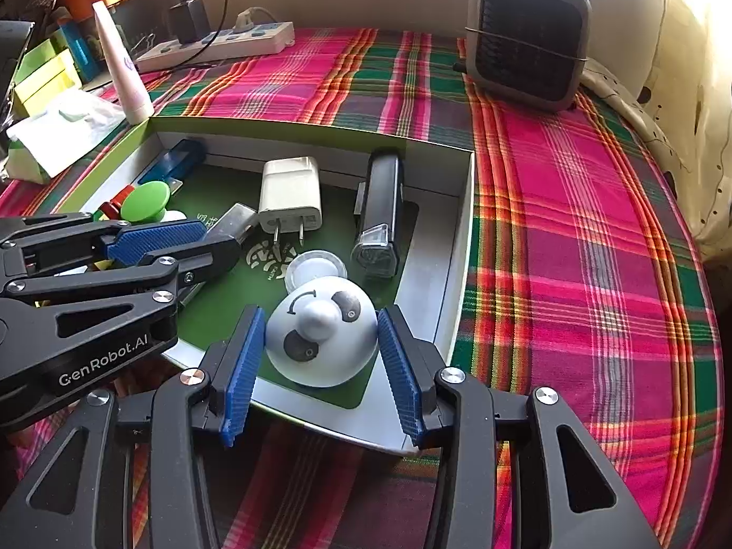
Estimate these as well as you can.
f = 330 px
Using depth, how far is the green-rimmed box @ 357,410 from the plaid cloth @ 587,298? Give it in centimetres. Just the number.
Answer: 13.6
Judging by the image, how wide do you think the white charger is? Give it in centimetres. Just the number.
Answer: 3.2
